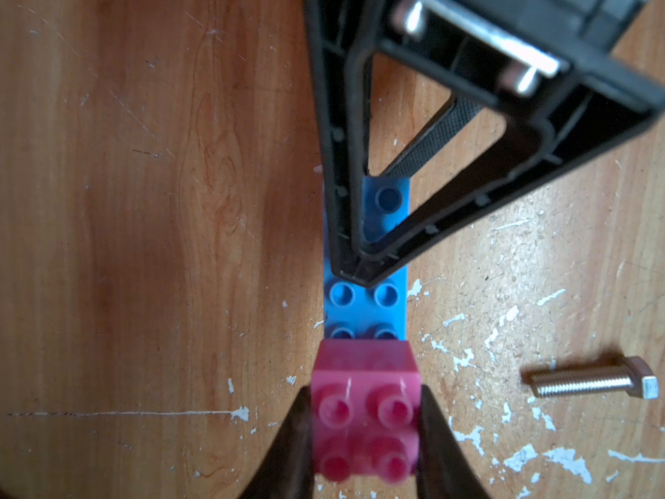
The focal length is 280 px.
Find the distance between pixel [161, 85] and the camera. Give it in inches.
7.2 inches
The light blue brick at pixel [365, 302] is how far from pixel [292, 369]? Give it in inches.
4.7 inches
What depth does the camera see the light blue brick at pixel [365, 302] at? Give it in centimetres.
10.1 centimetres
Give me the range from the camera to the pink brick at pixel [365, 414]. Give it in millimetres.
76 millimetres
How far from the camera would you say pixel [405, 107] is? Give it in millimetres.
164 millimetres
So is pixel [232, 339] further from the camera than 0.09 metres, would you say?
Yes
